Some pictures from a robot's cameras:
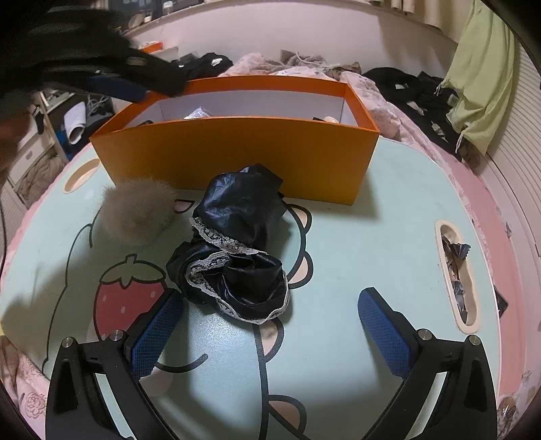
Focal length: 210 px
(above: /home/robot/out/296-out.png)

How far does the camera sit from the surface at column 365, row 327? The estimated depth of the surface at column 365, row 327 from the camera is 3.9 inches.
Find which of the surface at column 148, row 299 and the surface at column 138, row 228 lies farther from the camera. Out of the surface at column 148, row 299 and the surface at column 138, row 228, the one further from the camera is the surface at column 138, row 228.
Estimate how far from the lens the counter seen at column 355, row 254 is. The z-distance from the camera to the counter seen at column 355, row 254 is 5.1 inches.
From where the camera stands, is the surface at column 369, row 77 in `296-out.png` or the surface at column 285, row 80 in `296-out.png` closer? Depth-wise, of the surface at column 369, row 77 in `296-out.png` and the surface at column 285, row 80 in `296-out.png`, the nearer is the surface at column 285, row 80 in `296-out.png`.
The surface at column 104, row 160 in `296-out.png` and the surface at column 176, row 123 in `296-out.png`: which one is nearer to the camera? Of the surface at column 176, row 123 in `296-out.png` and the surface at column 104, row 160 in `296-out.png`, the one nearer the lens is the surface at column 176, row 123 in `296-out.png`.
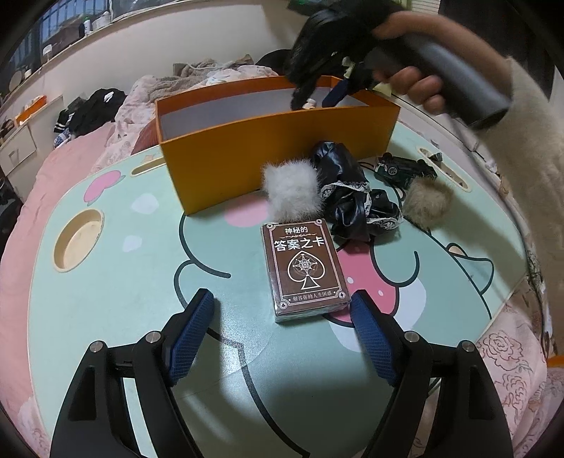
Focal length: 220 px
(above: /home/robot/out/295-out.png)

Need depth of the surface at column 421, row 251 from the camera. The z-distance from the camera to the surface at column 421, row 251 is 5.7 inches.
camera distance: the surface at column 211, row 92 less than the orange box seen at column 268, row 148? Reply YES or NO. NO
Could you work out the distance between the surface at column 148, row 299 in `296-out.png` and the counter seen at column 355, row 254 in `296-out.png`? Going straight from the surface at column 148, row 299 in `296-out.png` to the counter seen at column 355, row 254 in `296-out.png` covers 5.4 inches.
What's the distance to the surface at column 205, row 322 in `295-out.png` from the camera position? Measured from the camera, the surface at column 205, row 322 in `295-out.png` is 4.0 inches away.
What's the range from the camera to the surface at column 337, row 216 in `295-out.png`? The camera is separated from the surface at column 337, row 216 in `295-out.png` by 5.6 inches.
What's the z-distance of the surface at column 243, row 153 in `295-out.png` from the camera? In camera coordinates, the surface at column 243, row 153 in `295-out.png` has a depth of 5.9 inches.
